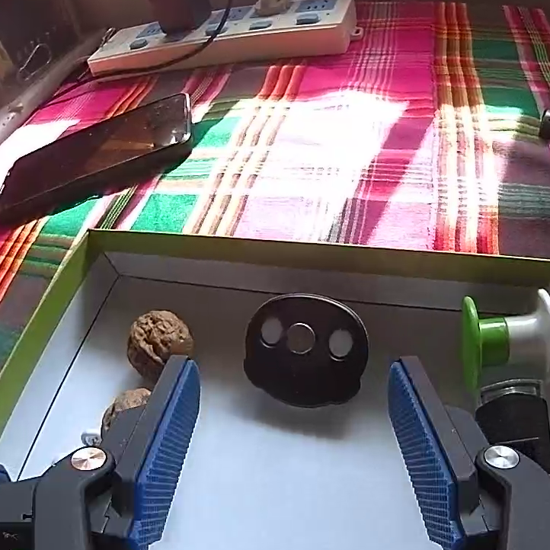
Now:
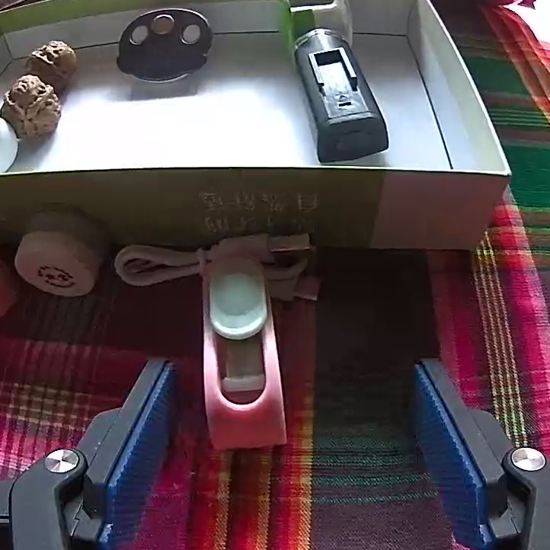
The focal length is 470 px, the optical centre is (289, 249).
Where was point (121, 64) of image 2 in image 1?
[248, 369]
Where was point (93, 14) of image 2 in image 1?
[213, 258]
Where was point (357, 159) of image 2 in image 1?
out of view
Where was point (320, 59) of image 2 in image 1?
hidden
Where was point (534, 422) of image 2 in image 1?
out of view
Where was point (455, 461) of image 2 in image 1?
on the gripper
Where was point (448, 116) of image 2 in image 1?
out of view
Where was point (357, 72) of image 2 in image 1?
hidden
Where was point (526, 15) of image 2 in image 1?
out of view
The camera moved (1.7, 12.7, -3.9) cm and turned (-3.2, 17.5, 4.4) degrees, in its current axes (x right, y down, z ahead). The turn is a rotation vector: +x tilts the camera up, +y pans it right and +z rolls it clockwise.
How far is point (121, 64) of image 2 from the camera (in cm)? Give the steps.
In image 1: (248, 369)
Lens distortion: too large to triangulate
Estimated depth ≈ 20.0 cm
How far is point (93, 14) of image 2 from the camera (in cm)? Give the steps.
In image 1: (213, 258)
Lens distortion: too large to triangulate
Estimated depth ≈ 21.7 cm
